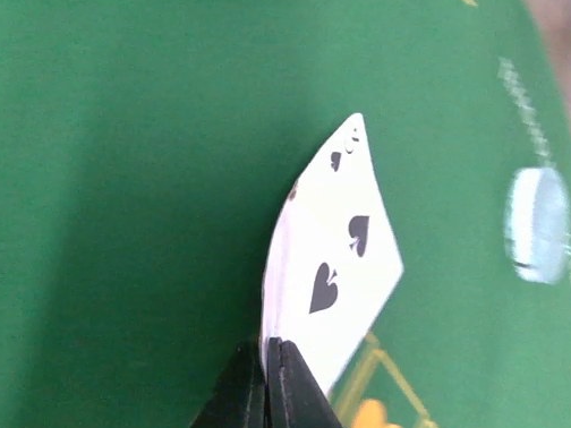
Checking: how far is the single playing card at (333, 260) from my camera right now?
Estimated at 5.3 inches.

Pixel (41, 67) or the dealer button at (537, 224), which one's closer?
It looks like pixel (41, 67) is nearer.

Nearer to camera: pixel (435, 230), or pixel (228, 145)?
Pixel (228, 145) is nearer.

From the camera, how far is pixel (316, 339)?
Pixel (316, 339) sits about 5.1 inches away.

Between the dealer button at (537, 224) and the single playing card at (333, 260), what's the distance?
About 5.6 inches, straight-line.

